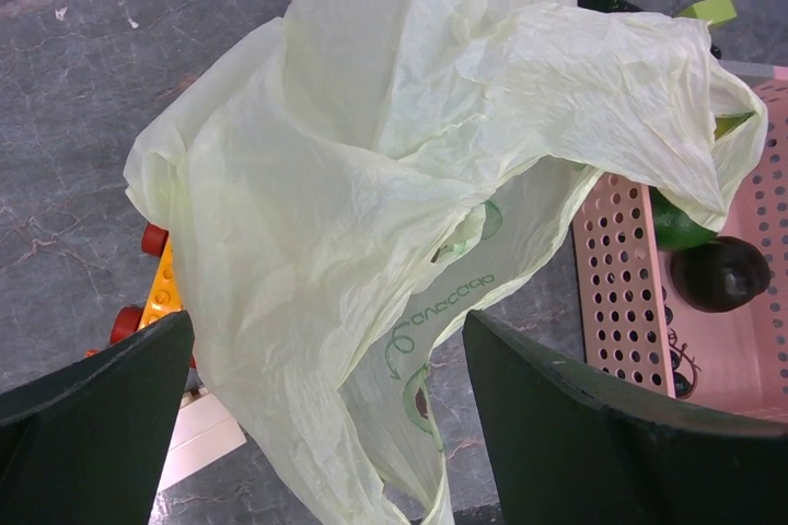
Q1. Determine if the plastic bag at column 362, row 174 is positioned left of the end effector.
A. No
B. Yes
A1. A.

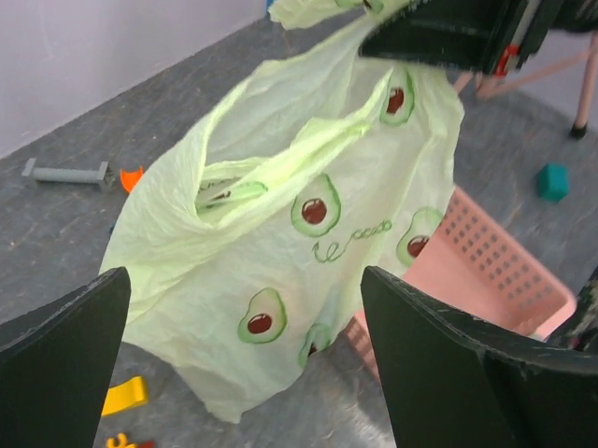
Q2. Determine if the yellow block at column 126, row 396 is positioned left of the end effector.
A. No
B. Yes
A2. B.

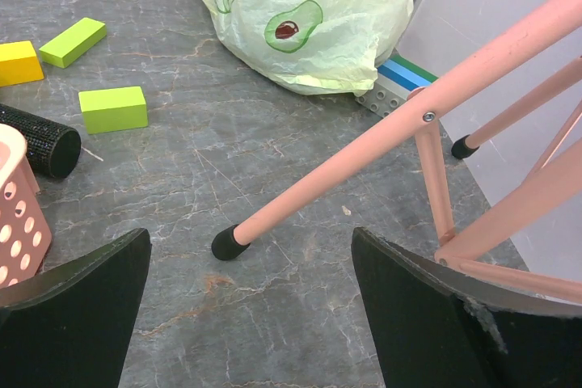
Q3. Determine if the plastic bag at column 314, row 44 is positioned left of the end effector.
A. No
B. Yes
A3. A.

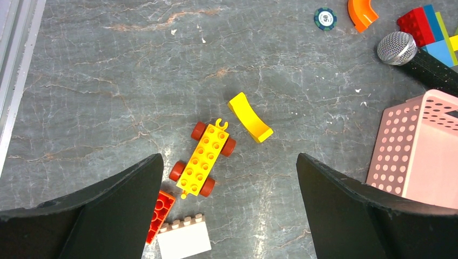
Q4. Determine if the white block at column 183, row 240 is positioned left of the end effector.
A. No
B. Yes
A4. B.

